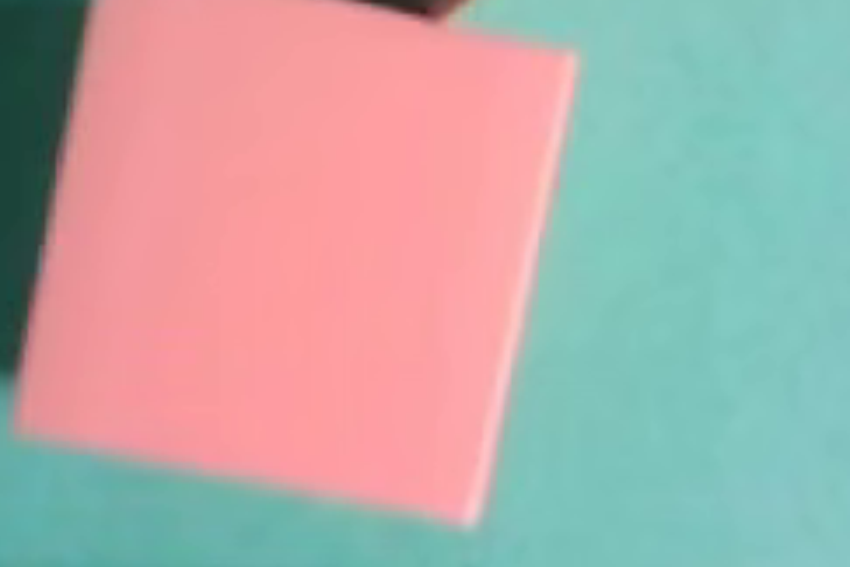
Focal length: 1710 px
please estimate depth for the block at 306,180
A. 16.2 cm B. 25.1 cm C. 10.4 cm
C.
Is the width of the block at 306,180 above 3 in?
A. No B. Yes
A.
